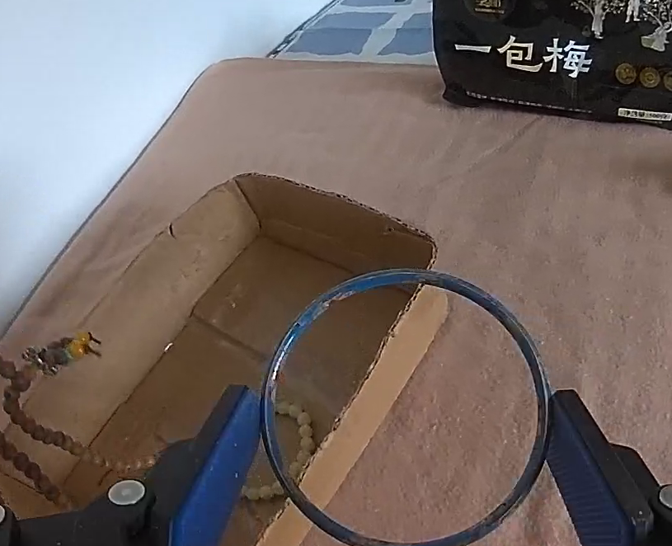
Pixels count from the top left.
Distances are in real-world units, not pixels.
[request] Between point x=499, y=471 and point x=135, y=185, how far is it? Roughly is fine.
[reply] Around 42 cm.
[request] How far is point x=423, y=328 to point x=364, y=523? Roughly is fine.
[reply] 11 cm
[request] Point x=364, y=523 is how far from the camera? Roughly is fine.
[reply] Point x=364, y=523 sits about 24 cm away.
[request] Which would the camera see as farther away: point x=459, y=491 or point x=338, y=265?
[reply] Point x=338, y=265 is the more distant one.
